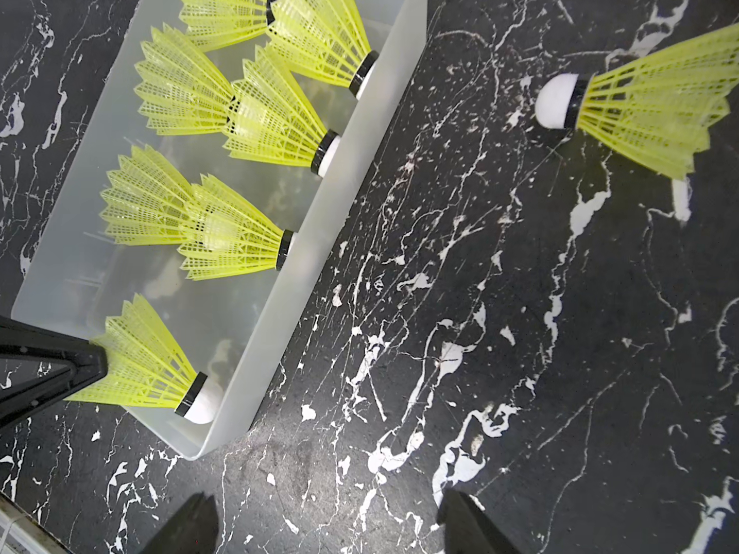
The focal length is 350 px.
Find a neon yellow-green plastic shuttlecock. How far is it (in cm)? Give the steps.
Position in the image: (184, 91)
Endpoints: (143, 80), (227, 80)
Apparent size = 227 - 143 = 84 px
Real size ≈ 5.1 cm
Distance = focal length * real size / apparent size = 350 * 5.1 / 84 = 21.2 cm
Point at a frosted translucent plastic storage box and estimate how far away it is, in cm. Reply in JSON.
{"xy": [231, 320], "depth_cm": 25.4}
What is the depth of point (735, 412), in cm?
17.7
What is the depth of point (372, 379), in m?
0.226
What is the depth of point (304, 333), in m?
0.241
